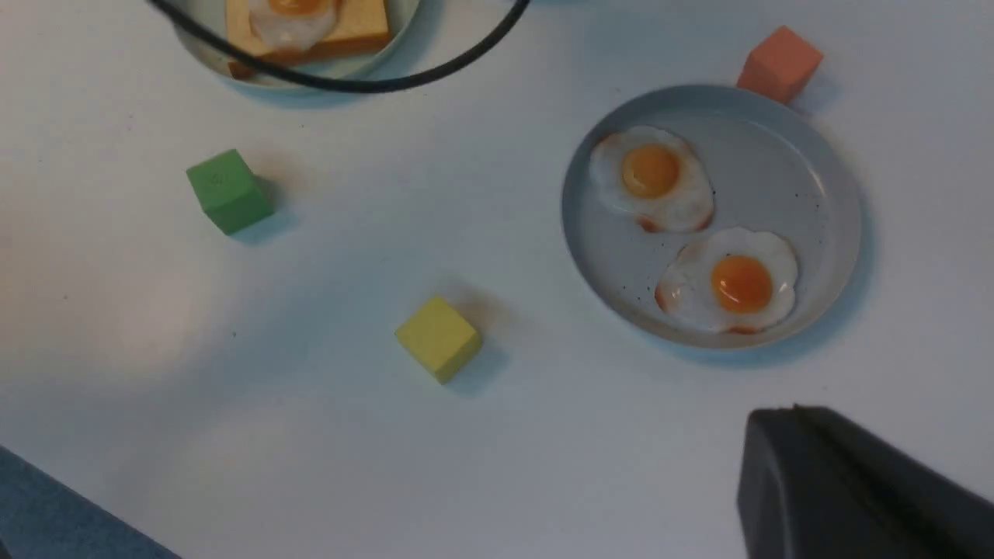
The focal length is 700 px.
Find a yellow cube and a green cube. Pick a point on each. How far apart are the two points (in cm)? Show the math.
Yellow cube: pixel (439, 338), depth ≈ 40.5 cm
Green cube: pixel (228, 192), depth ≈ 43.2 cm
Difference in the image plane ≈ 15.8 cm
Depth difference = 43.2 − 40.5 = 2.7 cm
Total distance = √(difference in the image plane² + depth difference²) = √(15.8² + 2.7²) = 16.0 cm
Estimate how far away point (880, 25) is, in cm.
52.1
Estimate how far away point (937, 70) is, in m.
0.51
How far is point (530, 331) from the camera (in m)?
0.44
